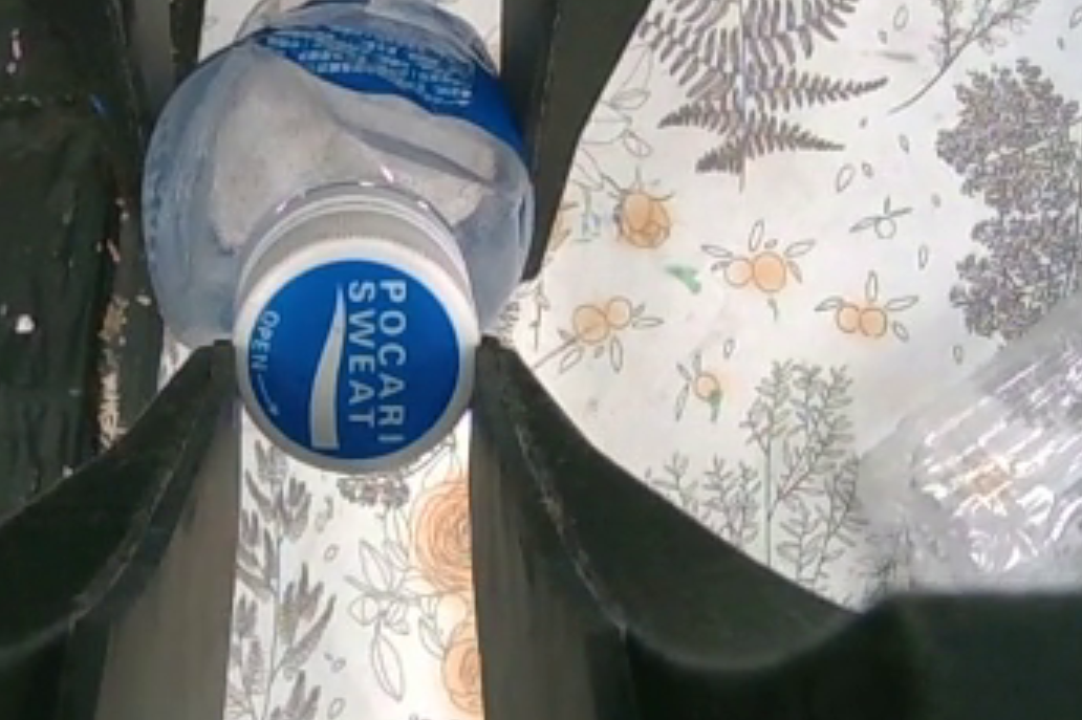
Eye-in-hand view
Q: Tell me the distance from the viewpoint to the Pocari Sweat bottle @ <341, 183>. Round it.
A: It's about 0.16 m away.
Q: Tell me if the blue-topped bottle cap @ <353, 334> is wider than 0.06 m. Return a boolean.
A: False
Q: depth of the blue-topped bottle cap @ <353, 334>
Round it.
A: Depth: 0.14 m.
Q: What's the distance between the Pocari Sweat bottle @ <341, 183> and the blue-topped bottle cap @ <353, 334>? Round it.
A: 0.03 m
